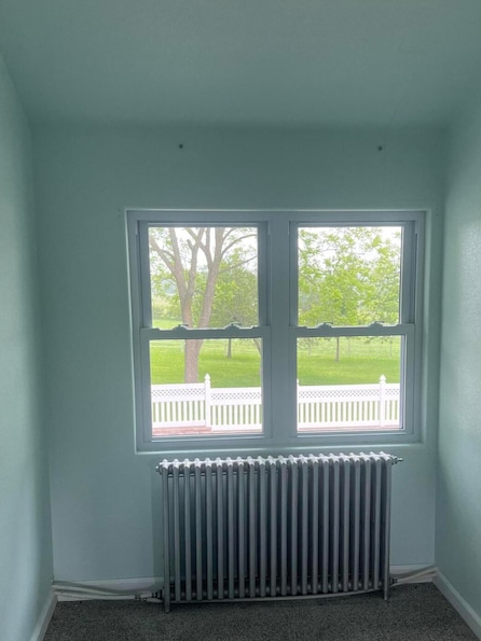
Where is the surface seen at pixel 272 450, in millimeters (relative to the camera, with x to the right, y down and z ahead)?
(180, 740, 2813)

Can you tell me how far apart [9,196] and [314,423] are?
1927mm

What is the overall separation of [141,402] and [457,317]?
5.74ft

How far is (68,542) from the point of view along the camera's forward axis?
2.70 m

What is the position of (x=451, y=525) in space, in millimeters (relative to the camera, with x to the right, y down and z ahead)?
(1138, 1106, 2621)

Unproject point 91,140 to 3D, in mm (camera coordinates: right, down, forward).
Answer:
(-757, -904, 2712)

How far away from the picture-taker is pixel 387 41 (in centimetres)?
226

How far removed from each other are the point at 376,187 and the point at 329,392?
1.15m

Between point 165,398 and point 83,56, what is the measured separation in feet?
5.45

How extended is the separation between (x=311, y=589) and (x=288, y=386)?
1115 mm

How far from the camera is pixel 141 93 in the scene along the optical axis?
249cm

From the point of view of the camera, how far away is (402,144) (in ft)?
9.23

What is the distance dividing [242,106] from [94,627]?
105 inches

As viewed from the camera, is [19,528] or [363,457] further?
[363,457]

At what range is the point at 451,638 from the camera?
224 cm

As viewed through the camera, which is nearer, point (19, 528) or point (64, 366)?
point (19, 528)

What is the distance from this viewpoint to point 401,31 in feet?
7.28

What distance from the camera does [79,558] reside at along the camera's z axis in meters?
2.70

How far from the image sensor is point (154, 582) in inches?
107

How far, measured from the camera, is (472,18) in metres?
2.15

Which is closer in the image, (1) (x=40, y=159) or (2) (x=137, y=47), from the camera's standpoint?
(2) (x=137, y=47)
